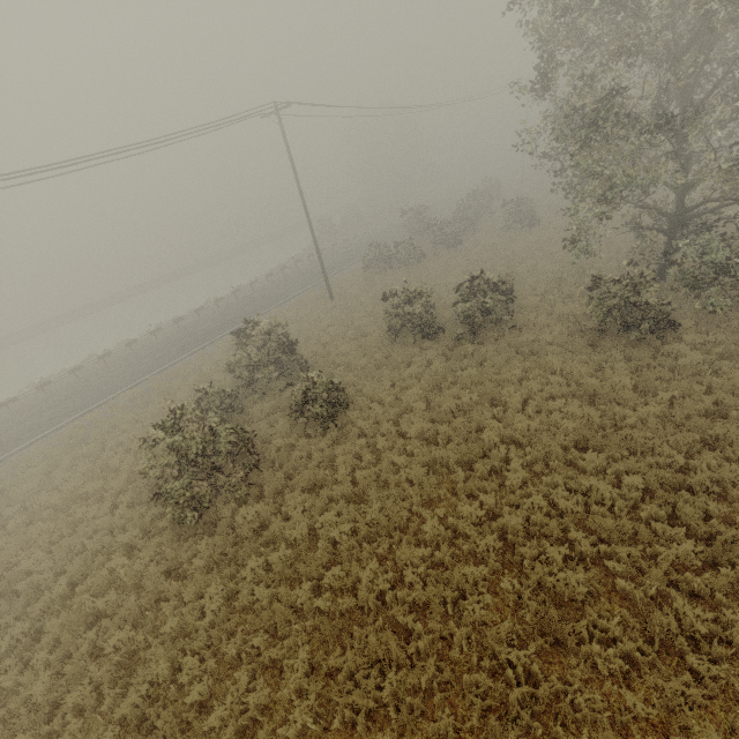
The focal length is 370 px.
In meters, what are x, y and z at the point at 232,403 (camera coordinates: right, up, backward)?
(-5.84, -1.45, -15.78)

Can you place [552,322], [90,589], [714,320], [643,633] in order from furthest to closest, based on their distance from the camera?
[552,322] > [714,320] > [90,589] > [643,633]

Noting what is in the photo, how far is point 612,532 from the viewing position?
310 inches

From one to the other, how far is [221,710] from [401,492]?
581 cm

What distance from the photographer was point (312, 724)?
6.37 meters

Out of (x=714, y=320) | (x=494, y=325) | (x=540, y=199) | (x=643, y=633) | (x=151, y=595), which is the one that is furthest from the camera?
(x=540, y=199)

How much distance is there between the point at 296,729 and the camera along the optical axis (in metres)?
6.48

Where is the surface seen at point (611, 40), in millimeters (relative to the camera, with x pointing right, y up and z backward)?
(8066, 10954, -12320)

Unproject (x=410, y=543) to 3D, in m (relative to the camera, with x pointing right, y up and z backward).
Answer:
(1.02, -4.33, -9.21)

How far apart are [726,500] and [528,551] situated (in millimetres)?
4610

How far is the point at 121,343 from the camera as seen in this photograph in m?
31.2

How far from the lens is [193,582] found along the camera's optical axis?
9.24 meters

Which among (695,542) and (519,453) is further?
(519,453)

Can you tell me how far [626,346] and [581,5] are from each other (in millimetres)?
11181

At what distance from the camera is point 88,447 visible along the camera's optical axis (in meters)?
16.6

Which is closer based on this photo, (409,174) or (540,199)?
(540,199)

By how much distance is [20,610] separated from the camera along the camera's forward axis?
10102 mm

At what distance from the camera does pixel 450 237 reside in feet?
98.9

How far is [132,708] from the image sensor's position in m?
7.22

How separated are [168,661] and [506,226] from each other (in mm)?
32705
